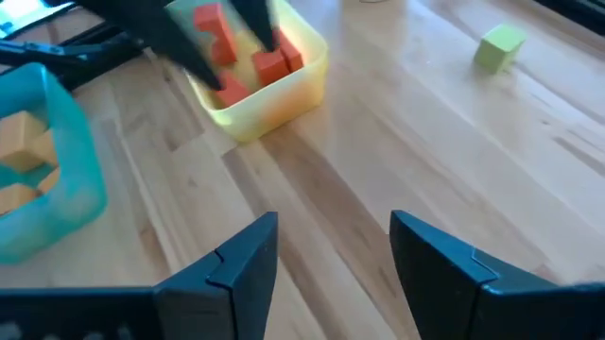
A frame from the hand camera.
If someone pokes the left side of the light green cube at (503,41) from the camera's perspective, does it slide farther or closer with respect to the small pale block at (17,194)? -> Farther
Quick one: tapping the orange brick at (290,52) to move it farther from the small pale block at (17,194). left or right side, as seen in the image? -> Left
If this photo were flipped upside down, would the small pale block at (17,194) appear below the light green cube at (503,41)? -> No
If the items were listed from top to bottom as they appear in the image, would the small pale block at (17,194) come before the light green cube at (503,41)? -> No
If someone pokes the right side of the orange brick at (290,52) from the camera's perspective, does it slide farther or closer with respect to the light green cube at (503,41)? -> Farther
